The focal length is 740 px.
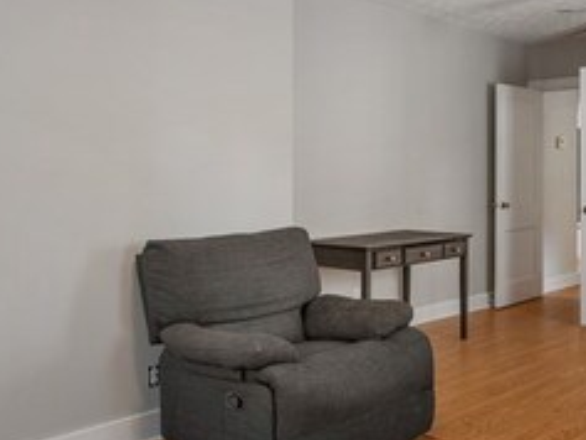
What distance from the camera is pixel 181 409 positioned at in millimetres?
3158

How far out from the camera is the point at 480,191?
6560mm

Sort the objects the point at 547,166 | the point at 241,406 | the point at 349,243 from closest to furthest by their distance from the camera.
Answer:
1. the point at 241,406
2. the point at 349,243
3. the point at 547,166

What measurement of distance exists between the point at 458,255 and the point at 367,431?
253 cm

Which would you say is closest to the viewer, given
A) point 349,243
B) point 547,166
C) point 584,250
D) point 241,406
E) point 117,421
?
point 241,406

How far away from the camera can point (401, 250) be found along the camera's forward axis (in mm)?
4845

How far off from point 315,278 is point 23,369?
1387mm

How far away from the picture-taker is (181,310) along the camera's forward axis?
3.23 meters

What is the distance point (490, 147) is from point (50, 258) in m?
4.51

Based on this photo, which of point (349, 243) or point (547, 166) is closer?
point (349, 243)

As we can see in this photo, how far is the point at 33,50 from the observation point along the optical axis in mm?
3053

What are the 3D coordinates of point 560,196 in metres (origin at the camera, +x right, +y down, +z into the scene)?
(2.77, -0.25, 7.55)

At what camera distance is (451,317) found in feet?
20.1

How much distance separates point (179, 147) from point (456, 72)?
11.2ft

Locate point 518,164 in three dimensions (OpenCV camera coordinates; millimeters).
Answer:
(2070, -518, 6694)

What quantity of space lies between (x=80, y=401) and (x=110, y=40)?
157 cm

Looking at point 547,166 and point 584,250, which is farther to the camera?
point 547,166

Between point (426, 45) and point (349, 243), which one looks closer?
point (349, 243)

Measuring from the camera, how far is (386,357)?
3130mm

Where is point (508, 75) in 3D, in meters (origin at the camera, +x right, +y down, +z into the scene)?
(2.01, -1.35, 6.77)

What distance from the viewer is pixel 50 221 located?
314 cm

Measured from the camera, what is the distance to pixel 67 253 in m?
3.19

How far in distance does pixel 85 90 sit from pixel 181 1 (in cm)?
68
